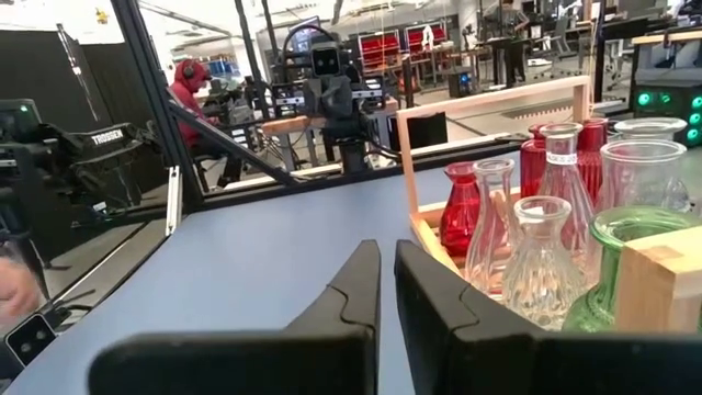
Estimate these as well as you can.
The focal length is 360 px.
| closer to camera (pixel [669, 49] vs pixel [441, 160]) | Pixel [441, 160]. |
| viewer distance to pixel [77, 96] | 3.07 meters. |
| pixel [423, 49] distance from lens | 4.37 meters. |
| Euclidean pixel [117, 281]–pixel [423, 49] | 4.50 meters. |
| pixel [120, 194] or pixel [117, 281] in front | Pixel [117, 281]. |
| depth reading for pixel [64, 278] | 2.56 meters. |
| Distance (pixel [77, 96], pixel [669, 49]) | 5.13 meters. |
